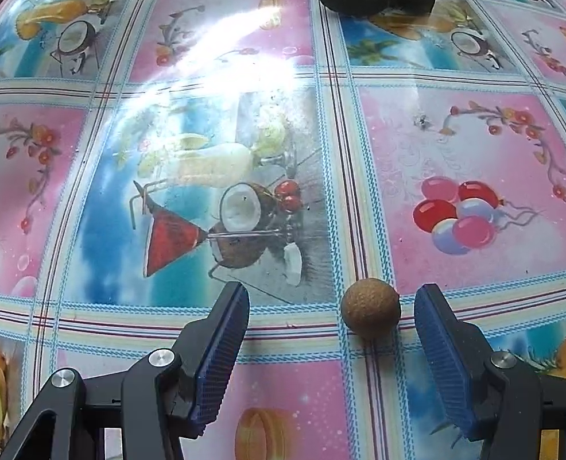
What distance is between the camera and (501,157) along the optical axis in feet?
0.52

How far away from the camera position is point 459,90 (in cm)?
18.5

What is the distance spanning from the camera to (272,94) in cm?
19.1

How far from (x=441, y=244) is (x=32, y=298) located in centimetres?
19.9

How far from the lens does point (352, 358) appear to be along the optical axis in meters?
0.12

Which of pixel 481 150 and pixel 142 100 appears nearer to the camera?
pixel 481 150

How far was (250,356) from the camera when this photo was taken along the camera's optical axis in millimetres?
128

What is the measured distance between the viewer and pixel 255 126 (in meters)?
0.18

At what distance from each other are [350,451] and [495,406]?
0.07m

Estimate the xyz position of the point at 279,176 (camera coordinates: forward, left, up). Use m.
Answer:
(0.163, 0.002, 0.025)

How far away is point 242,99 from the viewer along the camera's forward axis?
19.1cm

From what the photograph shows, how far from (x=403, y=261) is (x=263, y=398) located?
7.8cm

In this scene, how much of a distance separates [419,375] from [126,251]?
13.5 cm

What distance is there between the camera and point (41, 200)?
17.3 centimetres

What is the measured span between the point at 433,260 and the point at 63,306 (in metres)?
0.17

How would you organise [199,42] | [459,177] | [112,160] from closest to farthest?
[459,177]
[112,160]
[199,42]

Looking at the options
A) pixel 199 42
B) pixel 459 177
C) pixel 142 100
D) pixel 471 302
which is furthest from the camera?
pixel 199 42

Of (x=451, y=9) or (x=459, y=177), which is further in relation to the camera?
(x=451, y=9)

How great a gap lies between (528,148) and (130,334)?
0.733 ft

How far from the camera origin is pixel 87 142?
0.618 feet

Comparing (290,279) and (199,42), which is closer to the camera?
(290,279)

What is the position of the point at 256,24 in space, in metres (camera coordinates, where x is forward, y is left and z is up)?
(0.230, 0.024, 0.151)

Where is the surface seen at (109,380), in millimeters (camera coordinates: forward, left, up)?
(79, 46, -39)
